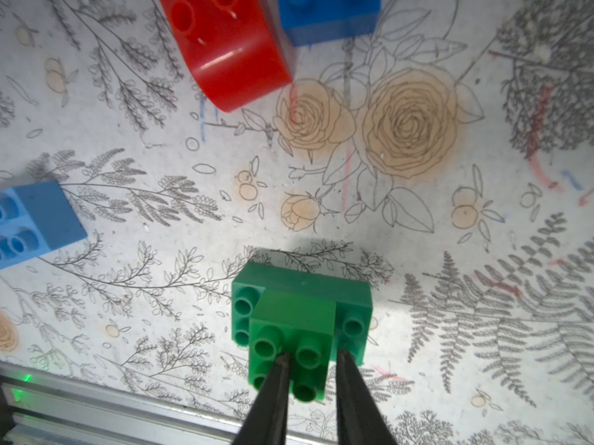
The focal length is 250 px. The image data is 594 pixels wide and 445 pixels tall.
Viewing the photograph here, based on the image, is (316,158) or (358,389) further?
(316,158)

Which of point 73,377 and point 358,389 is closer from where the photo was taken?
point 358,389

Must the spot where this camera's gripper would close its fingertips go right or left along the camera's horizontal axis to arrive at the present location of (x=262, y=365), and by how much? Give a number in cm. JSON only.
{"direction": "left", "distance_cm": 1.9}

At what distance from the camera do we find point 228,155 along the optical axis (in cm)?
11.7

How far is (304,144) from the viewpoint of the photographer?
0.109m

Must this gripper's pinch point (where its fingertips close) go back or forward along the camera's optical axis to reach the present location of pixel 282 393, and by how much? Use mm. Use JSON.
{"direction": "back", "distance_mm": 19}

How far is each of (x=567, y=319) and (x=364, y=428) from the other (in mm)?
119

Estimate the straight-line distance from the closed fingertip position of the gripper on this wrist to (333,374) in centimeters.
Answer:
5.9

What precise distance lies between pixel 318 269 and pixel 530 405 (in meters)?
0.131

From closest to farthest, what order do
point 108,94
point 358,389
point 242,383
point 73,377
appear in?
point 358,389 < point 108,94 < point 242,383 < point 73,377

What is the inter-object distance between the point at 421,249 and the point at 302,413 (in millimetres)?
122

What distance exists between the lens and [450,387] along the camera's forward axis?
0.130m

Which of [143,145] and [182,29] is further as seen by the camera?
[143,145]

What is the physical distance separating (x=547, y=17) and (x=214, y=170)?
138mm

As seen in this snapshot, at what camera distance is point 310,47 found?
98 millimetres

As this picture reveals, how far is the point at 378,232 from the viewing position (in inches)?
4.47

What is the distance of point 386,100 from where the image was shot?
9.7 cm

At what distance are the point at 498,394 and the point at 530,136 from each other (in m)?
0.122

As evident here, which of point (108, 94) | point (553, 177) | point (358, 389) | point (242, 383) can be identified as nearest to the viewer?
point (358, 389)

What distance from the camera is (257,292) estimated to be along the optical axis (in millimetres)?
111

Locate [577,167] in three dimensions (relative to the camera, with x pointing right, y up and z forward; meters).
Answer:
(0.109, 0.020, 0.090)

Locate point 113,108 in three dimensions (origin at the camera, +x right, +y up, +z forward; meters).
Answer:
(-0.085, 0.050, 0.121)

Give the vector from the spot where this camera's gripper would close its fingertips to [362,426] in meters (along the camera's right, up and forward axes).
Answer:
(0.009, 0.004, -0.035)

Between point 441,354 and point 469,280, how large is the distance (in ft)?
0.137

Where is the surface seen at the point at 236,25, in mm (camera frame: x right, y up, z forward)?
(-20, 60, 83)

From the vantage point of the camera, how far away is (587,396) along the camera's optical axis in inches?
4.59

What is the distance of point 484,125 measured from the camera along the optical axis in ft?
0.304
